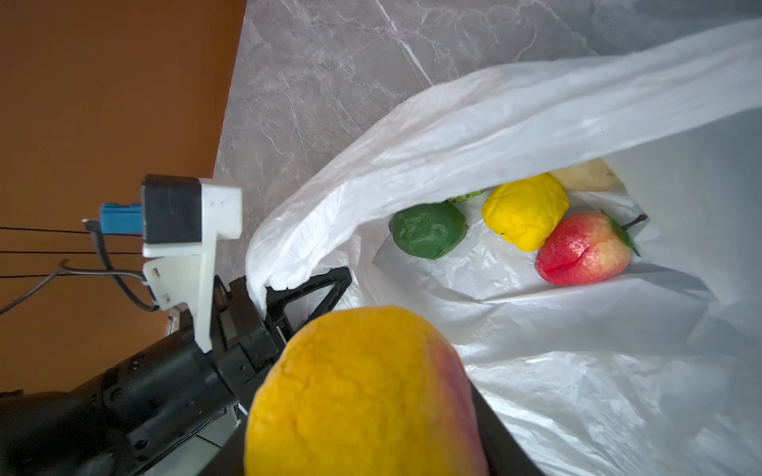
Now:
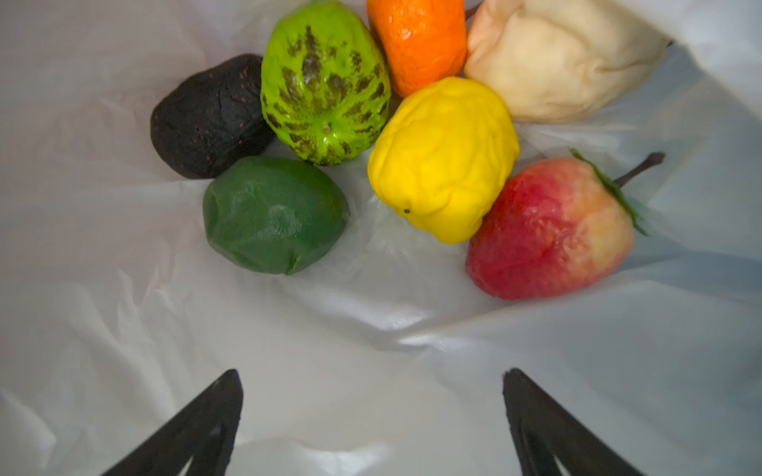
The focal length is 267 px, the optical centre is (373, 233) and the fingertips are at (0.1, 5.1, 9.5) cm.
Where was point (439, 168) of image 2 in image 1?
[521, 217]
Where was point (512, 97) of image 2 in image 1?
[564, 181]
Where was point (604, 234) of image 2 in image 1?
[607, 253]
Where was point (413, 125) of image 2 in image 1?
[509, 196]
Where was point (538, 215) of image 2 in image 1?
[573, 241]
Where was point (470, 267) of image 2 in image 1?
[537, 266]
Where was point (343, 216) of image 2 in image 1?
[464, 230]
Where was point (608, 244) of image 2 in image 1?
[609, 258]
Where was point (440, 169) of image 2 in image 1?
[521, 217]
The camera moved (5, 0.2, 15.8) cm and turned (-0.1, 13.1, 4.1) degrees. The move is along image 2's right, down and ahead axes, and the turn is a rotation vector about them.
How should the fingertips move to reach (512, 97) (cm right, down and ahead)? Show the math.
In image 1: (564, 181)
Lens distortion: small
With the camera's turn undone = (564, 181) rotated by (0.1, -13.1, -4.1) degrees = (480, 177)
Parallax in y = 177 - 97 = 80 px
Pixels from centre = 177 - 233 = -56 px
Depth = (focal length × move down - pixels from centre × move ahead) / parallax = (267 × 0.2 - (-56) × 15.8) / 80 = (53.4 - (-884.8)) / 80 = 938.2 / 80 = 11.7 cm
Right of the camera ≈ 6.1 cm
Down from the camera ≈ -5.6 cm
From the fingertips = (right, down, depth) - fingertips = (6.1, -5.6, 11.7) - (0.1, 5.1, 9.5) = (6.0, -10.7, 2.2) cm
Between the fingers? no
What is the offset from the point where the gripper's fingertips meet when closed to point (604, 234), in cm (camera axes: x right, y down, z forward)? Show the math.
In image 1: (607, 253)
Lens distortion: small
With the camera's turn undone = (607, 253) rotated by (0.1, -13.1, -4.1) degrees = (516, 237)
Parallax in x = 516 - 604 = -88 px
Pixels from centre = 516 - 373 = 143 px
Depth = (focal length × move right - pixels from centre × move ahead) / parallax = (267 × 5 - 143 × 15.8) / (-88) = (1335 - 2259.4) / (-88) = -924.4 / (-88) = 10.5 cm
Right of the camera = (x - centre x) × depth / focal length = (604 - 373) × 10.5 / 267 = 9.1 cm
Down from the camera = (y - centre y) × depth / focal length = (234 - 233) × 10.5 / 267 = 0.0 cm
From the fingertips = (right, down, depth) - fingertips = (9.1, 0.0, 10.5) - (0.1, 5.1, 9.5) = (9.0, -5.1, 1.0) cm
Between the fingers? no
